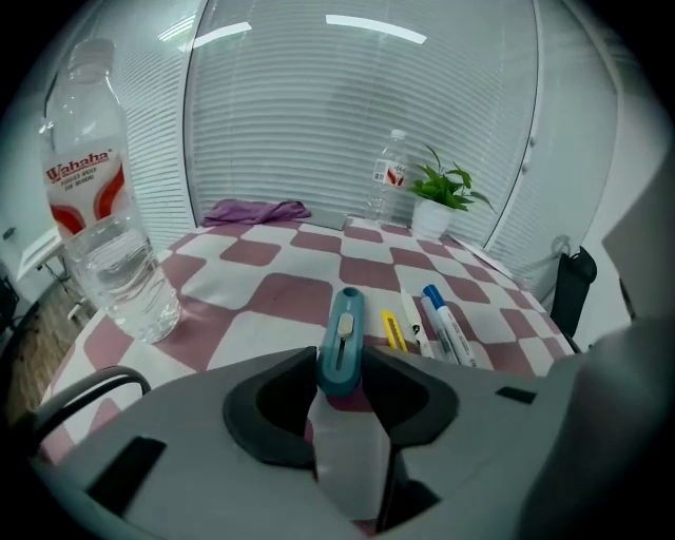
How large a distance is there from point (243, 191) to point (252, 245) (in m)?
0.313

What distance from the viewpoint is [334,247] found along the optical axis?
272 mm

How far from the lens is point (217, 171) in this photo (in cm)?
37.7

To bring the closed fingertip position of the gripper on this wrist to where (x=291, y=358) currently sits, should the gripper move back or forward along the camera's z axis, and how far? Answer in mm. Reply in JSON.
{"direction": "back", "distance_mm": 32}

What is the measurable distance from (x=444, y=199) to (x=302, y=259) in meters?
0.329

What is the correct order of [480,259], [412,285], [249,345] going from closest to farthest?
[249,345] < [412,285] < [480,259]

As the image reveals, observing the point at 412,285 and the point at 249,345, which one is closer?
the point at 249,345

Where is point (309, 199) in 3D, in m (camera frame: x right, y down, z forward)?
(-0.088, -0.205, 0.445)

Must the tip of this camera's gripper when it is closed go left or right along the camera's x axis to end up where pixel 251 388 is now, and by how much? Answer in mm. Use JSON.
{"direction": "left", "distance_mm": 41}

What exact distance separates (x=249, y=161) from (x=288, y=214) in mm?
241

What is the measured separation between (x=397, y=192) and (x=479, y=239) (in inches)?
17.01

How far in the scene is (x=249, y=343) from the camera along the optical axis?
11.6cm

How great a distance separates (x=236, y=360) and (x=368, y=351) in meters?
0.101

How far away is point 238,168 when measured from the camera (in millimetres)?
380

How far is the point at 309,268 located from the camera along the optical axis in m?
0.212

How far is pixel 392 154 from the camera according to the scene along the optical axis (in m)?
0.292

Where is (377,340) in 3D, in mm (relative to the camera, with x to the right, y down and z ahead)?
(35, 66, 138)

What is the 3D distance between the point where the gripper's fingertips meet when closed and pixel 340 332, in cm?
1.0

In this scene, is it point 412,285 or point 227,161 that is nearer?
point 412,285

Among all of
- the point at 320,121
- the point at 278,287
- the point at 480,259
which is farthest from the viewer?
the point at 480,259

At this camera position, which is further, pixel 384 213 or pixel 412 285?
pixel 384 213

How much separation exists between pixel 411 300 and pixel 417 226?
0.268 m

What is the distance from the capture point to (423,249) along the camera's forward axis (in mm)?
329

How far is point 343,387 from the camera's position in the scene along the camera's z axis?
0.085 m

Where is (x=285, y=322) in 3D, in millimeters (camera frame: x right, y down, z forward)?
(-50, 50, 140)

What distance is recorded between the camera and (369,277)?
21.5 centimetres

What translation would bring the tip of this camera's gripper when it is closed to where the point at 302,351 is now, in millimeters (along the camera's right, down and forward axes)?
(-30, -3, -21)
